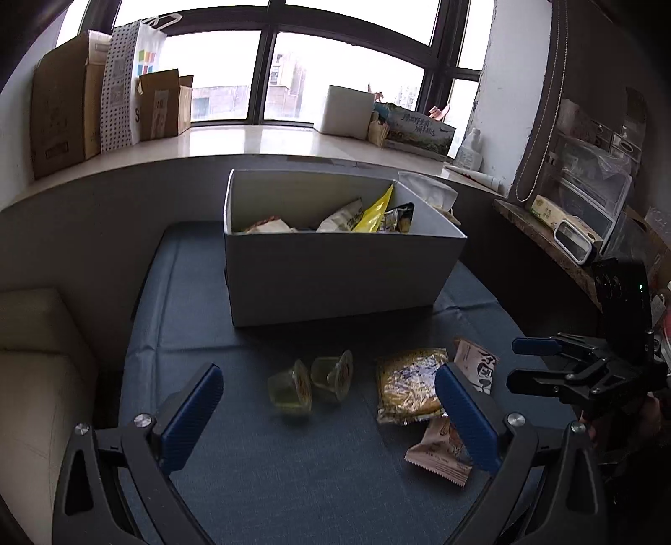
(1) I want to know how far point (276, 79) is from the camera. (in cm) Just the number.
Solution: 70.9
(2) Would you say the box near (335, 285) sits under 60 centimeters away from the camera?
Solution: yes
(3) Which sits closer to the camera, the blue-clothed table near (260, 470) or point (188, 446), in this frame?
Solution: point (188, 446)
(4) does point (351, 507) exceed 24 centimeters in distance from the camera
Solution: no
